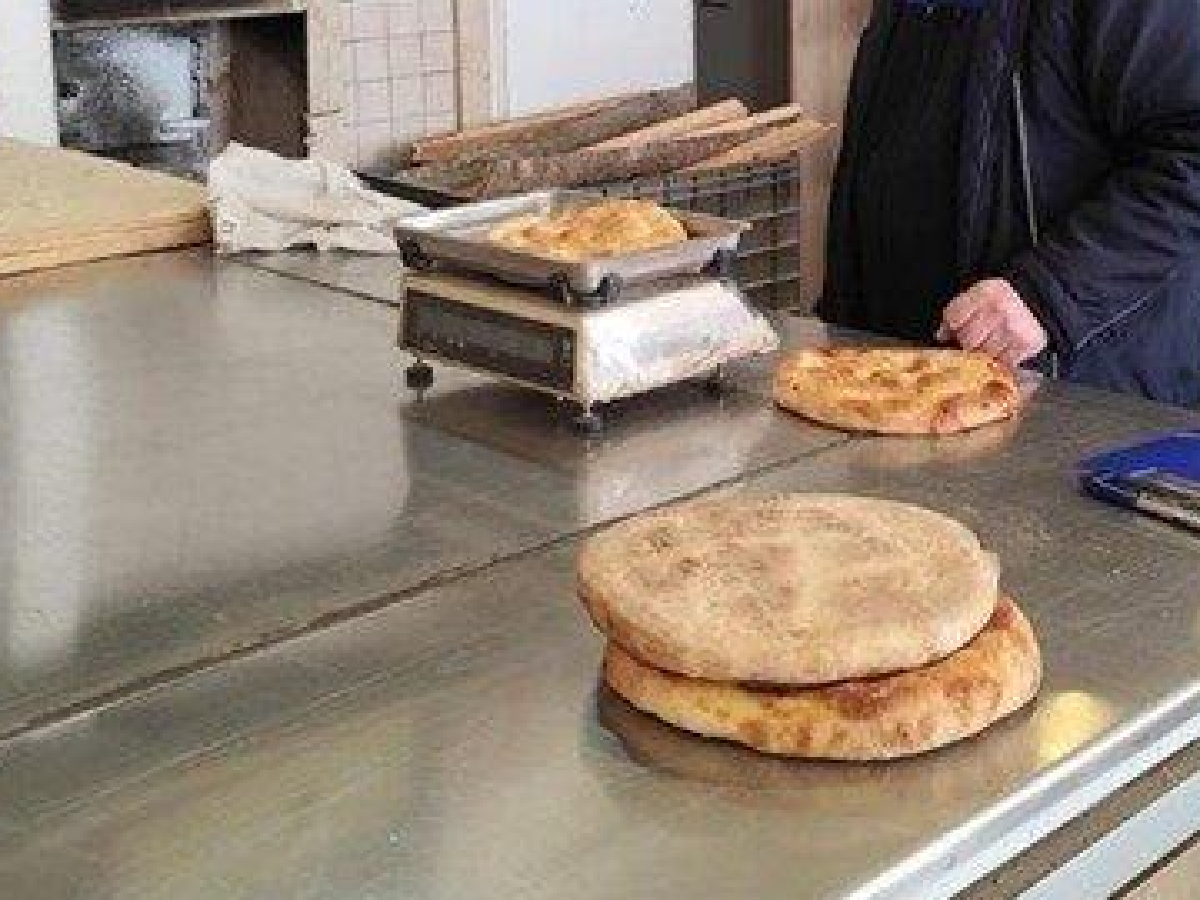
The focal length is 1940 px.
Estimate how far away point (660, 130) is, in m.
4.043
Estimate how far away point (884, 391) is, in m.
1.915
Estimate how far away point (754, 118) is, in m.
4.051
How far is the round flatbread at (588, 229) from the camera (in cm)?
198.0
